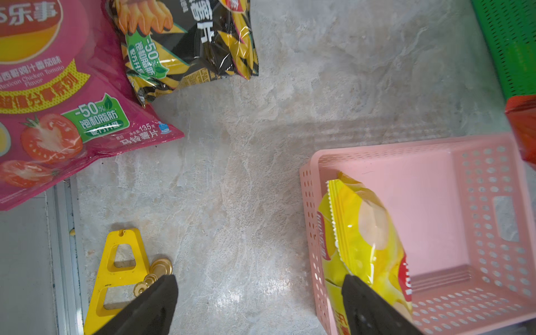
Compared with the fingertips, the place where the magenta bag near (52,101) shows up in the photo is higher.
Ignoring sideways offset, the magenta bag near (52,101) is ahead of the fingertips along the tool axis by 15 cm.
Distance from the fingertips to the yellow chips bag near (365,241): 10 cm.
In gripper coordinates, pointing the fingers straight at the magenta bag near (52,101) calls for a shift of 22 cm to the left and 6 cm up.
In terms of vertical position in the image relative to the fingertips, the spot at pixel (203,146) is further up.
